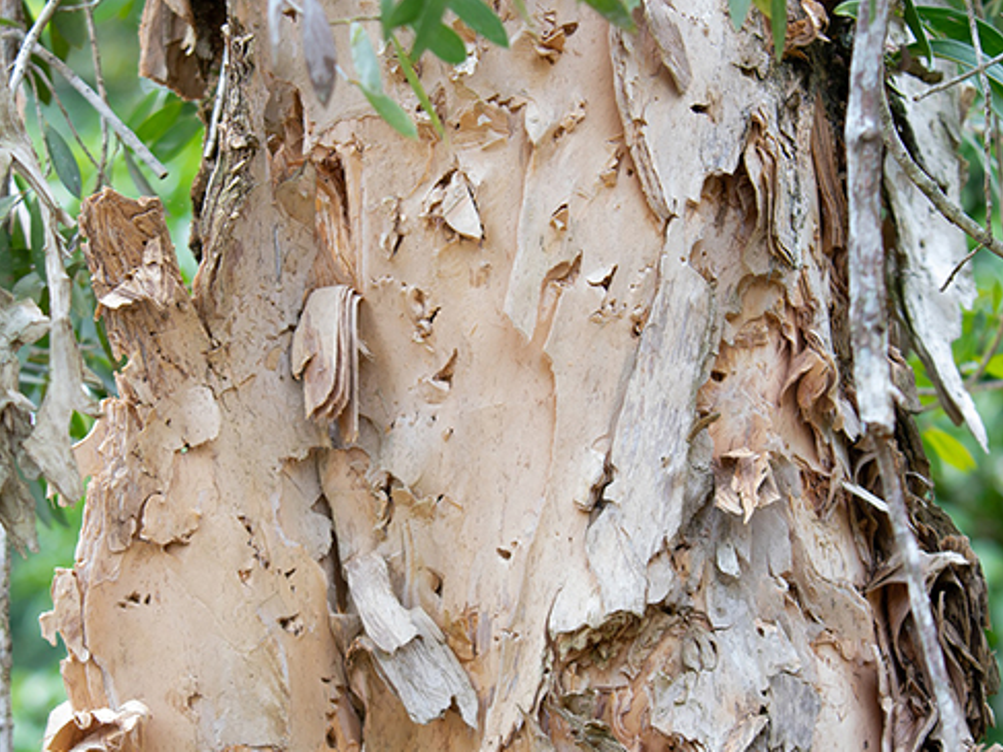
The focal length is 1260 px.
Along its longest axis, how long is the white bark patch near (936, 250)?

about 28.7 cm

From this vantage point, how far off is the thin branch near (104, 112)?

about 93.3 cm

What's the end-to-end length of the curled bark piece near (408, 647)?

about 13.0 cm

